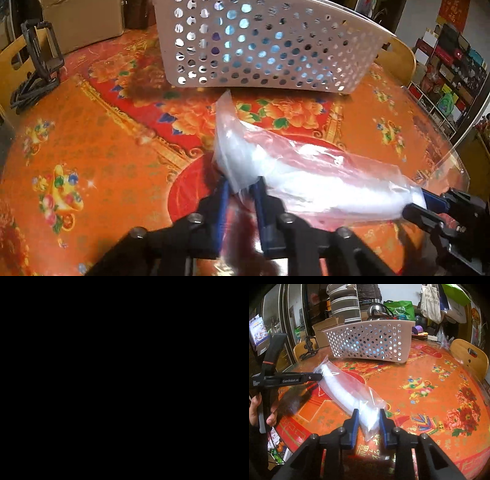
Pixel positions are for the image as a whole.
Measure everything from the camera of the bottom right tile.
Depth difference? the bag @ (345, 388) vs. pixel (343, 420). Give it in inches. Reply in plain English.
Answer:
Around 1.6 inches deeper.
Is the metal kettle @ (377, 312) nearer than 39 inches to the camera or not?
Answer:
yes
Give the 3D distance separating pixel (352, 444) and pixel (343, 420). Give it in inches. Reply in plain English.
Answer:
About 3.0 inches, straight-line.
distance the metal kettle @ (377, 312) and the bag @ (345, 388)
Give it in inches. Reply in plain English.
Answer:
Straight line: 19.4 inches.
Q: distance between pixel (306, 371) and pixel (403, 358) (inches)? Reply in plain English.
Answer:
It comes to 13.9 inches.
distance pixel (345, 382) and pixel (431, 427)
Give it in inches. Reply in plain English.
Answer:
7.2 inches or so.
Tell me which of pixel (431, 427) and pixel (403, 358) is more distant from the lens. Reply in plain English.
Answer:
It's pixel (403, 358).
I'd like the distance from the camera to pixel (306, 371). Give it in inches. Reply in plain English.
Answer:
Around 12.2 inches.
